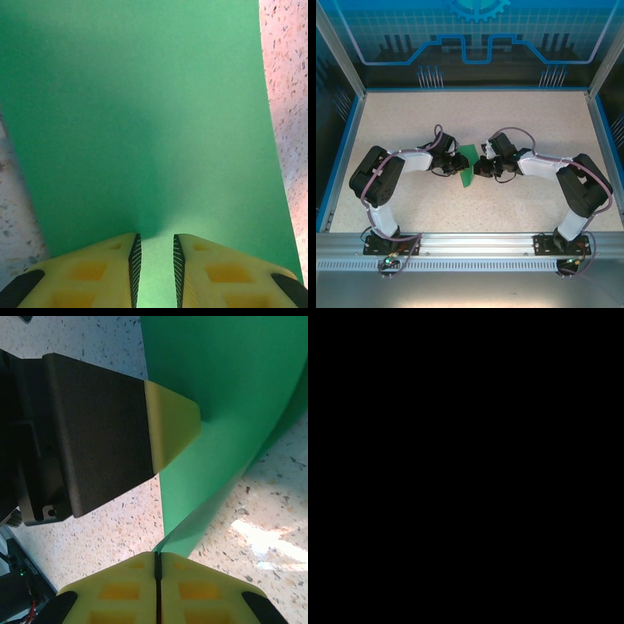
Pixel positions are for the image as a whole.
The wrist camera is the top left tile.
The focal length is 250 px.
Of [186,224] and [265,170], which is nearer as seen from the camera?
[186,224]

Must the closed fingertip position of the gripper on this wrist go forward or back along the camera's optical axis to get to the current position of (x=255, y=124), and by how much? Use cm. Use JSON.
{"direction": "forward", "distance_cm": 2.6}

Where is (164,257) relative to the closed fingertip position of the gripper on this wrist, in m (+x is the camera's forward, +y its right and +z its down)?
(0.011, 0.003, 0.009)

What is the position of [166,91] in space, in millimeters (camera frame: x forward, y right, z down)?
(83, 4, -21)

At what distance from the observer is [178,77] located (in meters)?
0.085

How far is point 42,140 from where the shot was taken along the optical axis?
2.48 inches

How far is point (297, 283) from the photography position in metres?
0.058

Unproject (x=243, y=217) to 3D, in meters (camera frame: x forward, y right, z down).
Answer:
(0.133, 0.048, 0.034)

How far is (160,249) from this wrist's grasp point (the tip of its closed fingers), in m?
0.009

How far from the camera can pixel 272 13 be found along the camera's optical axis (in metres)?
0.107

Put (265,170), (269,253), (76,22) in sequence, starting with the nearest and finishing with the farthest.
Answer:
(76,22) < (265,170) < (269,253)

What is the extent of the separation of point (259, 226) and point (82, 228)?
109 mm

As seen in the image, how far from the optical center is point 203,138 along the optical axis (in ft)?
0.329

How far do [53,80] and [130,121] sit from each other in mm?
25

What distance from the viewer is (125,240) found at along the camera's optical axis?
80mm

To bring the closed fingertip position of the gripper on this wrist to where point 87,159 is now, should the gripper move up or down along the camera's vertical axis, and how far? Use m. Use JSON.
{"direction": "up", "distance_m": 0.033}

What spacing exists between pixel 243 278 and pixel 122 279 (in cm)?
3.0

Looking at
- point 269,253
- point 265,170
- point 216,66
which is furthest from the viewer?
point 269,253

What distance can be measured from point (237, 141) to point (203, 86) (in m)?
0.035

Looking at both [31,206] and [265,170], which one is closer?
[31,206]

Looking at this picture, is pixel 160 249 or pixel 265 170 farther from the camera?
pixel 265 170

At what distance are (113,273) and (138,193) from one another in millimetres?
30

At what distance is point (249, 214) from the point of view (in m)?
0.136

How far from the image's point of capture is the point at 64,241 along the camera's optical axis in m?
0.074

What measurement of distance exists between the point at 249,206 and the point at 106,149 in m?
0.093

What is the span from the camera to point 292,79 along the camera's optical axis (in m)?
0.134

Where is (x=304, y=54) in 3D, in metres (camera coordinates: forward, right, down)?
(0.134, 0.082, -0.054)
